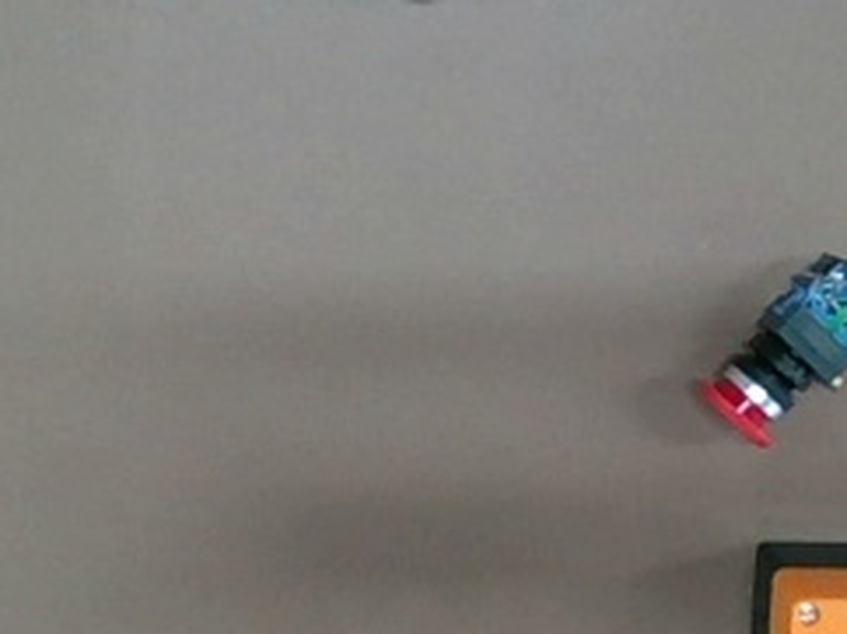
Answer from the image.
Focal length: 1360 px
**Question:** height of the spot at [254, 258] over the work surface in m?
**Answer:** roughly 0.000 meters

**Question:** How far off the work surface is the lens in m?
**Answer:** roughly 0.551 meters

